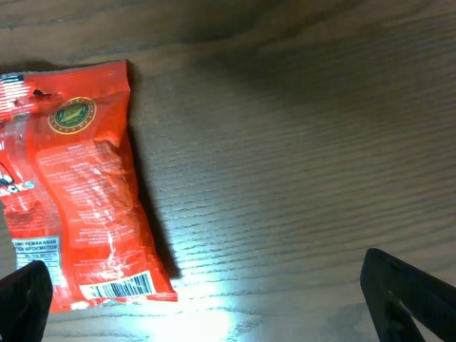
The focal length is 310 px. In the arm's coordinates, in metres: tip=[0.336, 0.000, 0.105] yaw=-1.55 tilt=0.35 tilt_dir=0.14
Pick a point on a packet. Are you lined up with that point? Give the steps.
Packet: at (40, 120)
Where the gripper would land: (207, 206)
Error right in the picture ≈ -0.099 m
Error up in the picture ≈ 0.056 m
Picture right, in the arm's axes = (cos(yaw), sin(yaw)) = (cos(-1.55), sin(-1.55)) = (0.021, -1.000)
Picture up, in the arm's axes = (-sin(yaw), cos(yaw)) = (1.000, 0.021)
Move = error right · picture right + error up · picture up = -0.099 · (0.021, -1.000) + 0.056 · (1.000, 0.021) = (0.054, 0.100) m
Goal = tip + move = (0.336, 0.000) + (0.054, 0.100) = (0.390, 0.100) m
Distance to move = √(0.054² + 0.100²) = 0.114 m
Lined up (within 0.02 m)? 0.114 ≥ 0.02, so no
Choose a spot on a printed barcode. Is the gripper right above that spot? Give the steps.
Printed barcode: at (132, 286)
Where the gripper would land: (207, 206)
Error right in the picture ≈ -0.046 m
Error up in the picture ≈ -0.046 m
Picture right, in the arm's axes = (cos(yaw), sin(yaw)) = (cos(-1.55), sin(-1.55)) = (0.021, -1.000)
Picture up, in the arm's axes = (-sin(yaw), cos(yaw)) = (1.000, 0.021)
Move = error right · picture right + error up · picture up = -0.046 · (0.021, -1.000) + (-0.046) · (1.000, 0.021) = (-0.047, 0.045) m
Goal = tip + move = (0.336, 0.000) + (-0.047, 0.045) = (0.289, 0.045) m
Distance to move = √((-0.047)² + 0.045²) = 0.065 m
Lined up (within 0.02 m)? 0.065 ≥ 0.02, so no
